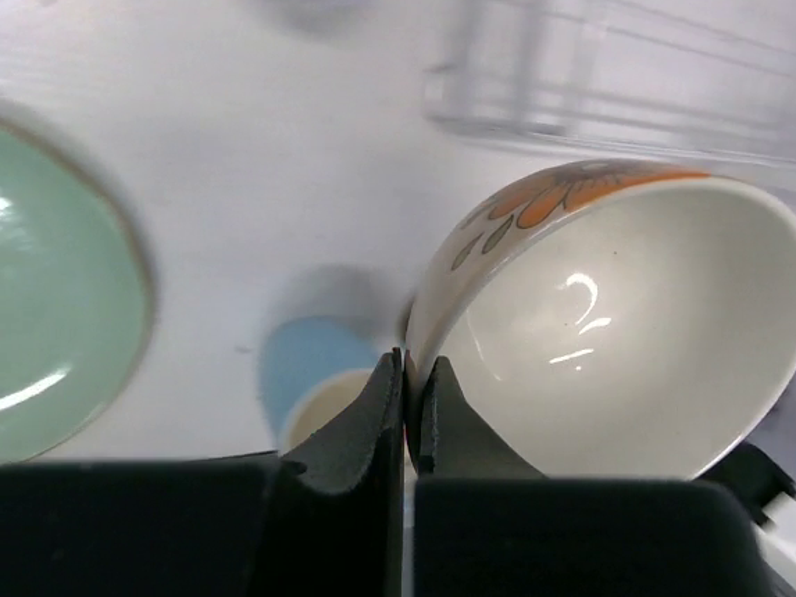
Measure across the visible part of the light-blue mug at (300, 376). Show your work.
Actual span ≈ 7.1 cm
Endpoints: (263, 405), (355, 334)
Apparent span = √((355 - 263)² + (405 - 334)²) = 116 px
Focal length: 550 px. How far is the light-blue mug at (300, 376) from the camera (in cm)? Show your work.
Distance = focal length × actual span / apparent span = 550 × 7.1 / 116 = 33.7 cm
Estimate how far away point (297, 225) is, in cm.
34.7
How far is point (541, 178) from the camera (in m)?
0.14
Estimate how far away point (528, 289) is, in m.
0.18
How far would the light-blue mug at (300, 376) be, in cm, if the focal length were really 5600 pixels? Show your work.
Distance = focal length × actual span / apparent span = 5600 × 7.1 / 116 = 342.8 cm
